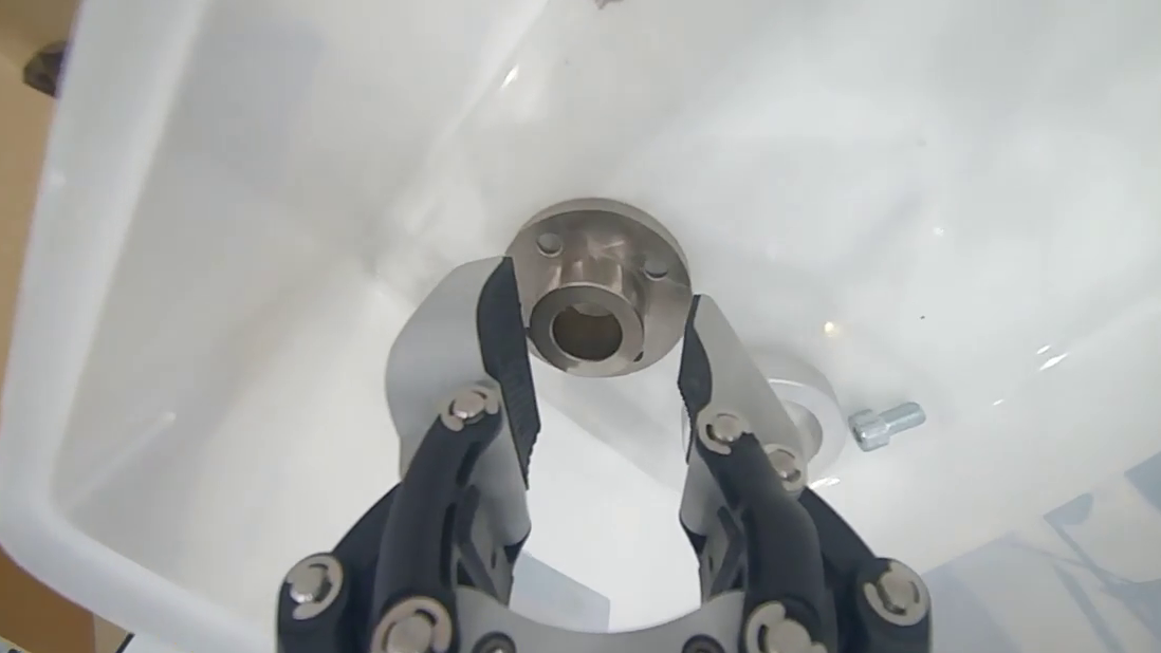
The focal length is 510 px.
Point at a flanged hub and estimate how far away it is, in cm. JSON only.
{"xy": [592, 247], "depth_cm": 13.2}
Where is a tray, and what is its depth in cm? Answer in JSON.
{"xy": [857, 63], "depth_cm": 11.5}
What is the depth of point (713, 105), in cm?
12.3
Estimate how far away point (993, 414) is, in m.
0.162
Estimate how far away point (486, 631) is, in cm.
6.4
